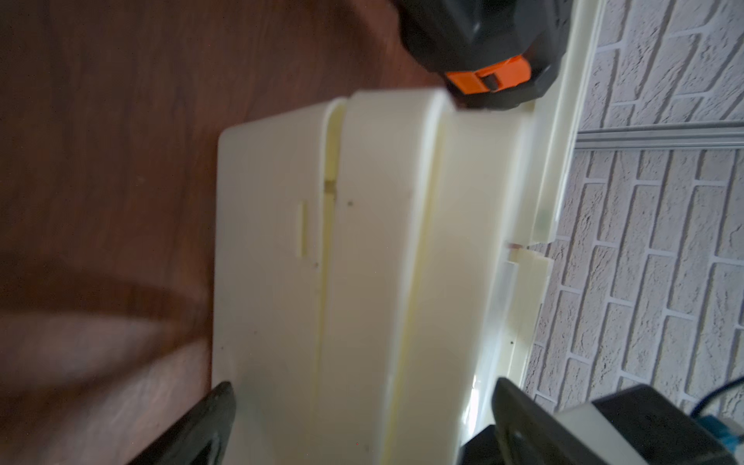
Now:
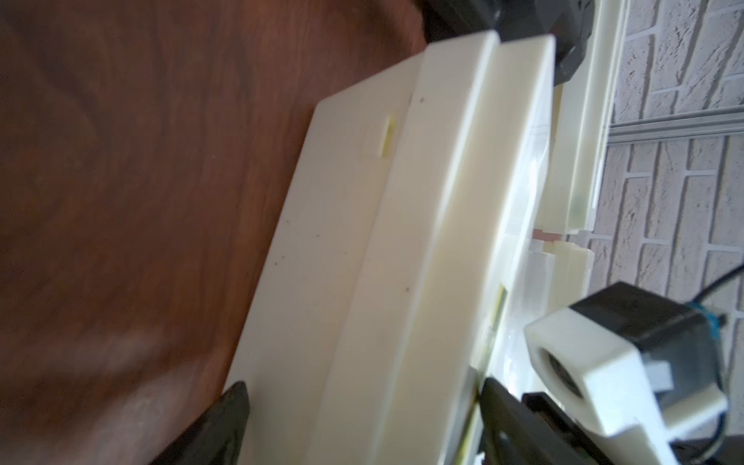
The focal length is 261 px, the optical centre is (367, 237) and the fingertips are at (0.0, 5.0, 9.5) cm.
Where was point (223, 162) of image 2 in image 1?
[155, 186]
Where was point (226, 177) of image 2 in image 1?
[158, 203]
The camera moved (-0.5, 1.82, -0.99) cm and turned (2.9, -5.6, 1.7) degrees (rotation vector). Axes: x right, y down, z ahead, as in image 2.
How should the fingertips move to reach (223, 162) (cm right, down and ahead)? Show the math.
In image 1: (155, 186)
Lens distortion: small
With the camera's turn undone = (155, 186) rotated by (-2.9, 5.6, -1.7) degrees = (195, 208)
Shift in y = 208 - 162 = 46 px
Pixels from centre = 208 - 237 = -29 px
Depth = (focal length * move down - pixels from centre * move ahead) / shift = (261 * 1.82 - (-29) * (-0.99)) / 46 = (475.02 - 28.71) / 46 = 446.31 / 46 = 9.7 cm
Right of the camera ≈ -5.3 cm
Down from the camera ≈ -2.6 cm
From the fingertips = (right, down, depth) - fingertips = (-5.3, -2.6, 9.7) - (0.0, 5.0, 9.5) = (-5.3, -7.6, 0.2) cm
Between the fingers? no
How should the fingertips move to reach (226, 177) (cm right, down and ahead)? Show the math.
In image 1: (158, 203)
Lens distortion: small
With the camera's turn undone = (158, 203) rotated by (-2.9, 5.6, -1.7) degrees = (197, 224)
Shift in y = 224 - 177 = 47 px
Pixels from centre = 224 - 237 = -13 px
Depth = (focal length * move down - pixels from centre * move ahead) / shift = (261 * 1.82 - (-13) * (-0.99)) / 47 = (475.02 - 12.87) / 47 = 462.15 / 47 = 9.8 cm
Right of the camera ≈ -5.3 cm
Down from the camera ≈ -2.1 cm
From the fingertips = (right, down, depth) - fingertips = (-5.3, -2.1, 9.8) - (0.0, 5.0, 9.5) = (-5.3, -7.1, 0.3) cm
Between the fingers? no
